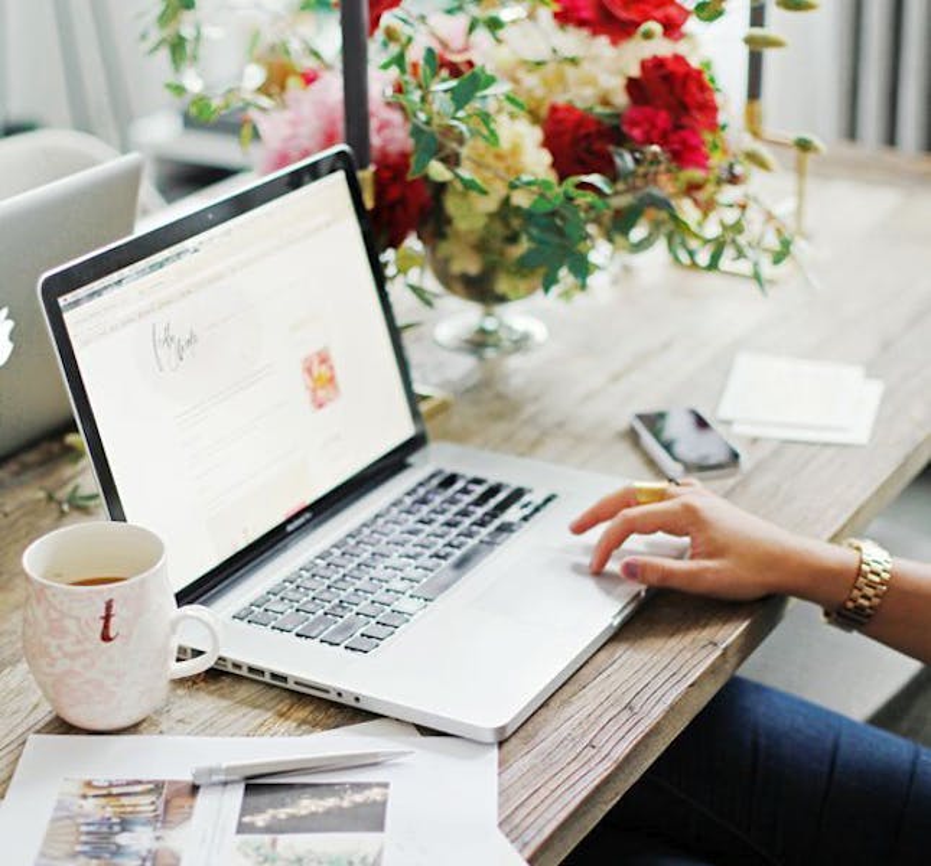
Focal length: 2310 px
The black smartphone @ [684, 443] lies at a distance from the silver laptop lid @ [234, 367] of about 0.36 metres.
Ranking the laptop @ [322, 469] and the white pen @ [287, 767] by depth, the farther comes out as the laptop.
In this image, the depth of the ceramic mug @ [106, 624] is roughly 1.31 metres.
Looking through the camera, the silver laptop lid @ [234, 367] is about 1.51 metres away.
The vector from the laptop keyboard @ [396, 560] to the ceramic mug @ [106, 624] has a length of 0.26 metres.
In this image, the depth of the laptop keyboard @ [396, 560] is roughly 1.51 metres.
